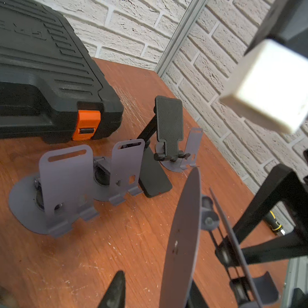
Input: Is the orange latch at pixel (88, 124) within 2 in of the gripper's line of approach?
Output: no
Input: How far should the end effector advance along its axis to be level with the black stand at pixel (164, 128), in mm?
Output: Around 232 mm forward.
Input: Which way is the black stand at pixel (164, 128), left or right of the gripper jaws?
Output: That's right.
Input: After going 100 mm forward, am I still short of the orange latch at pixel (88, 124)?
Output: yes
